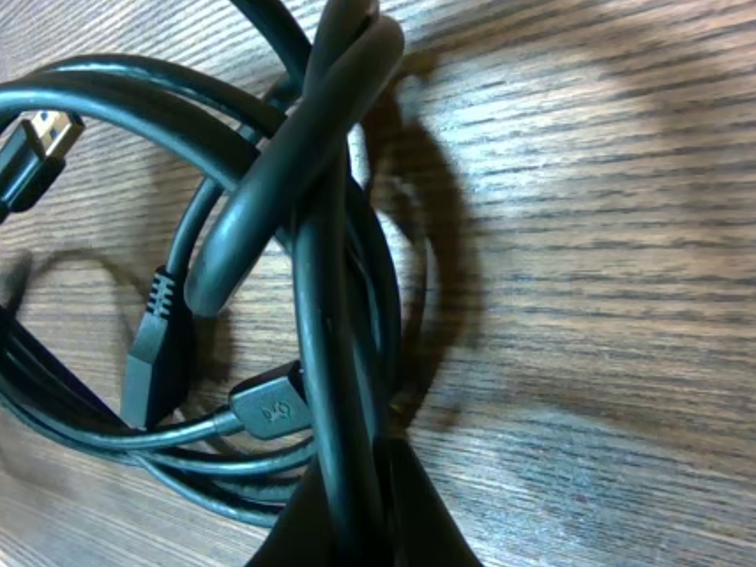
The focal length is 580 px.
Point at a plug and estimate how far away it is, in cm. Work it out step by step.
Position in the image: (156, 377)
Endpoints: (133, 345), (191, 353)
Size in pixels = √((191 - 133)² + (353 - 345)²) = 59 px
Real size ≈ 1.5 cm
Depth = focal length · real size / size in pixels = 580 · 1.5 / 59 = 14.7 cm
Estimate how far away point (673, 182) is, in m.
0.085
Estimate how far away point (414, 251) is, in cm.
11.4
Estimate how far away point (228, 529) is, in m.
0.169
